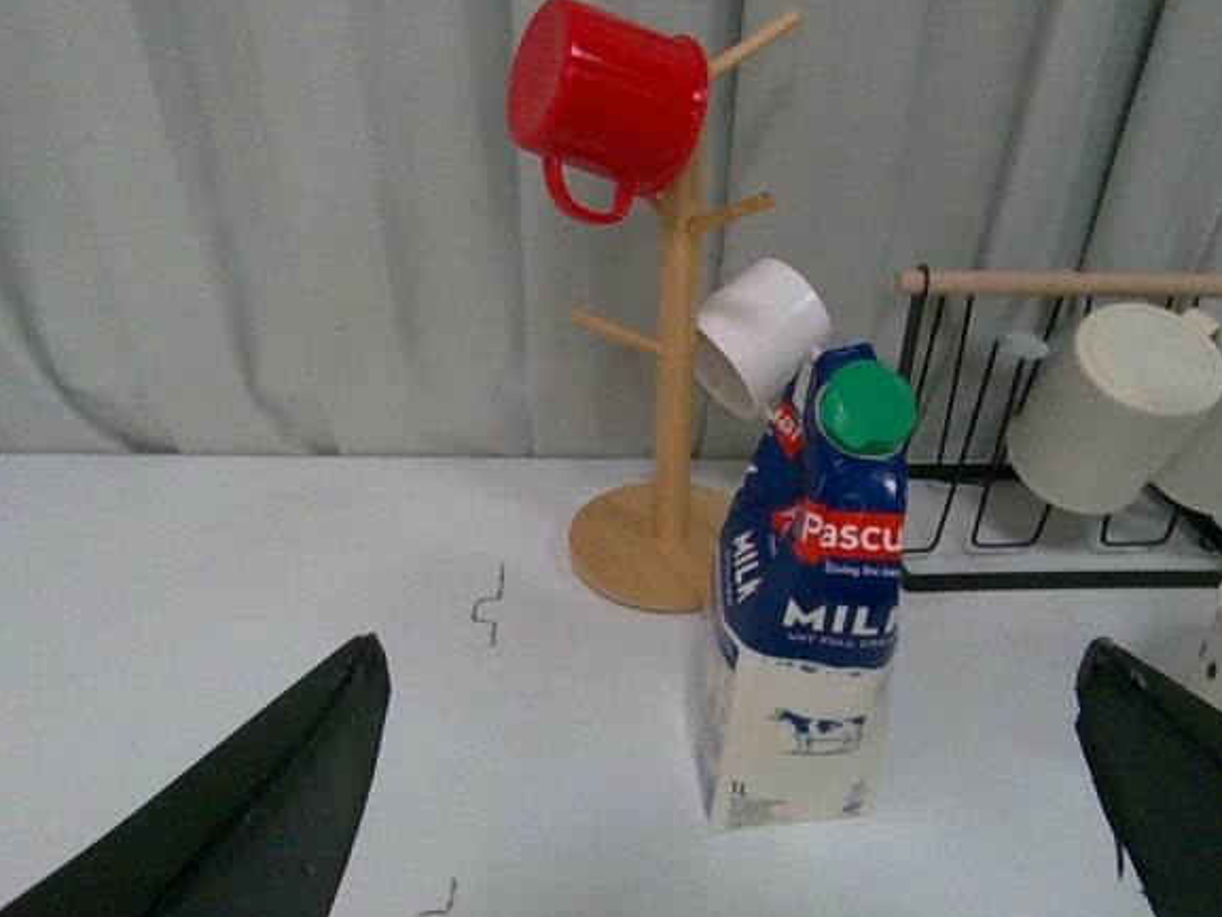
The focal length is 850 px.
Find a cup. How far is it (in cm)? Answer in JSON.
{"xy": [608, 94], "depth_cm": 35.5}
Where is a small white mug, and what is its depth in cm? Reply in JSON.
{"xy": [763, 320], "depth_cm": 46.6}
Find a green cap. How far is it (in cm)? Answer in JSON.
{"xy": [867, 411], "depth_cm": 27.2}
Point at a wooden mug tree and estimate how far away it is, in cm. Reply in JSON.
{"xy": [642, 543], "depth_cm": 52.6}
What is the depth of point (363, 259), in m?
0.521
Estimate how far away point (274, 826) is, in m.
0.075
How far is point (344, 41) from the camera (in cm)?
44.8
